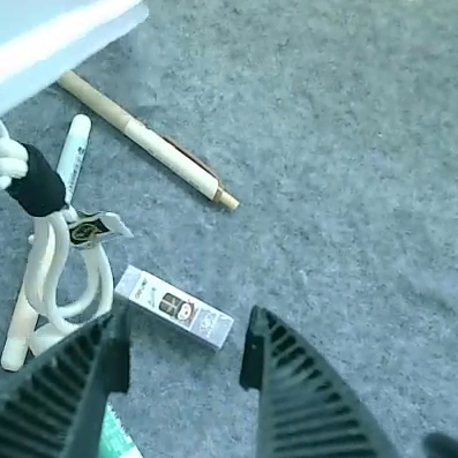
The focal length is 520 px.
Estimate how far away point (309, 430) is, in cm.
8.7
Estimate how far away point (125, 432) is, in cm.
24.2
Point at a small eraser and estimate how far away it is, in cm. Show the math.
Location: (204, 323)
Edges: (121, 278), (227, 335)
Size in the image = √((227 − 121)² + (335 − 278)²) = 120 px
Actual size ≈ 5.9 cm
Depth = focal length × actual size / size in the image = 520 × 5.9 / 120 = 25.6 cm
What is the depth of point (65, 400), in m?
0.095
